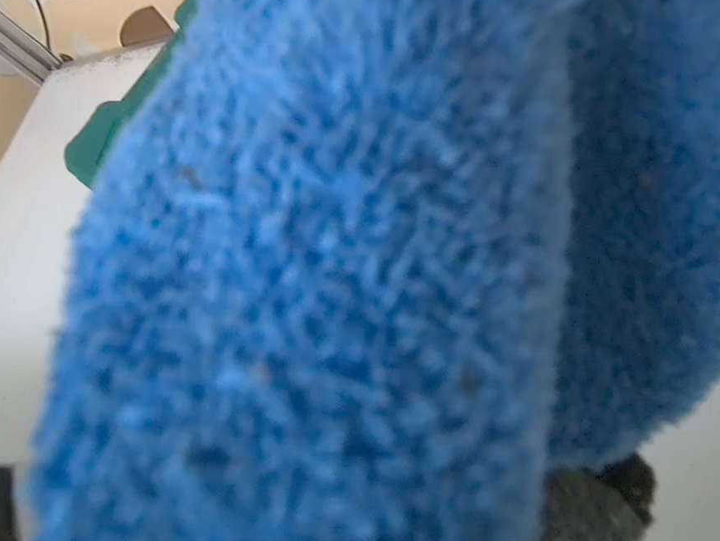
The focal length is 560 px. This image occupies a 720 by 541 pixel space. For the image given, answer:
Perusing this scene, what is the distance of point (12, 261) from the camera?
0.62 metres

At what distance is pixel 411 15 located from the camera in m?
0.05

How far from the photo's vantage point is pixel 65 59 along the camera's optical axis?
0.76 meters

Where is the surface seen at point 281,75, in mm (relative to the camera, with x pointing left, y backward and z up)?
(7, -51, 17)

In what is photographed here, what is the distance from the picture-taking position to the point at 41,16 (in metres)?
0.69

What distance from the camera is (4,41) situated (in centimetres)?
73.3

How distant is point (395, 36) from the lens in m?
0.05

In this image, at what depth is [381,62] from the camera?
48 millimetres

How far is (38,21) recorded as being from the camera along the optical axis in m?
0.70

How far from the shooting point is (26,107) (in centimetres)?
79.0

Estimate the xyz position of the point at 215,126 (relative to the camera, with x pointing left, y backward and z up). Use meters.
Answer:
(0.014, -0.053, 0.013)

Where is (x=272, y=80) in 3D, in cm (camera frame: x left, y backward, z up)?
(0.8, -5.1, 1.7)
